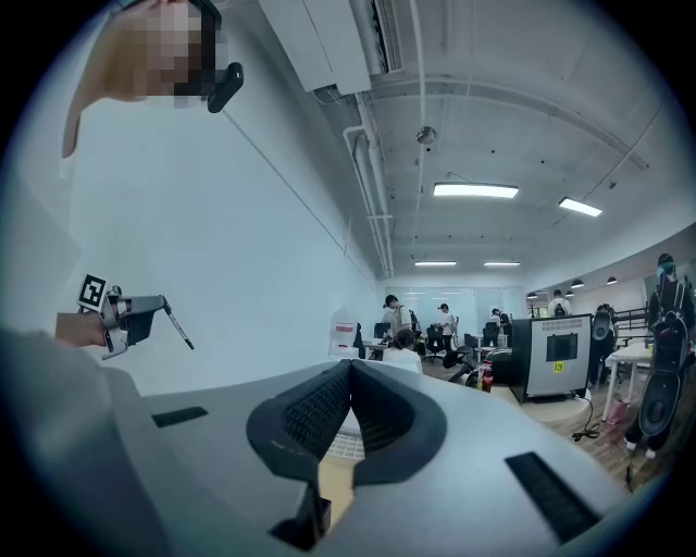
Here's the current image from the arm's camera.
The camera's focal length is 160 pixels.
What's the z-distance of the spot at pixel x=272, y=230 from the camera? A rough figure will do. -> 1.0 m
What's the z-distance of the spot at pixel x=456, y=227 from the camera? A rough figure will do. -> 4.0 m
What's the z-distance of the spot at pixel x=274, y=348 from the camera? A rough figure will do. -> 1.0 m
